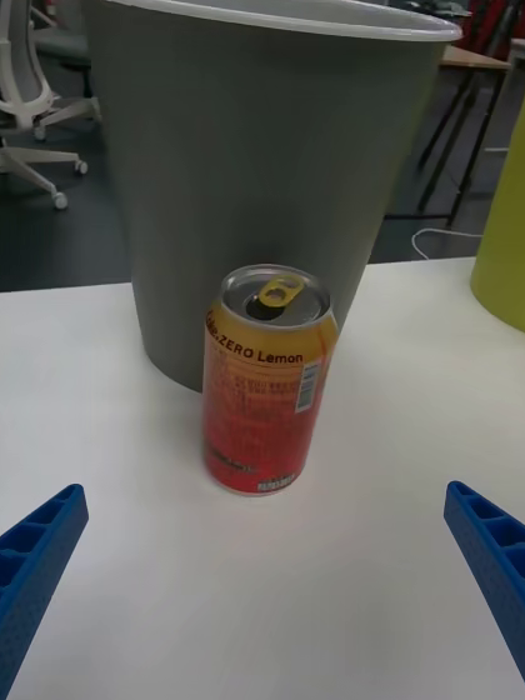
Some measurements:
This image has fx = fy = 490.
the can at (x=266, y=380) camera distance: 22.5 cm.
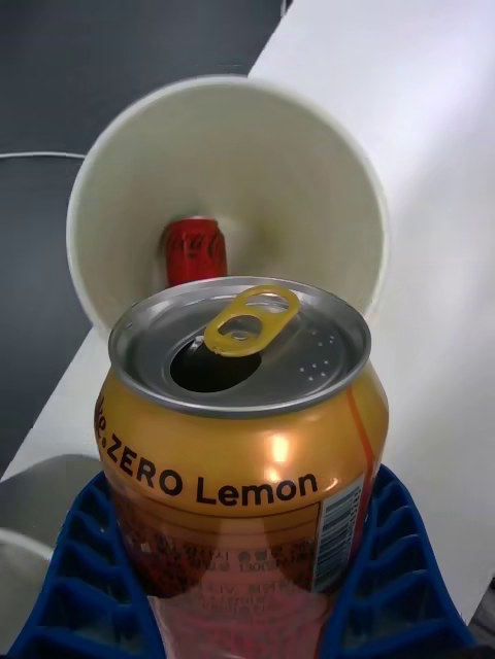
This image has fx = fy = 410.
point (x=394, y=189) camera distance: 51.4 cm.
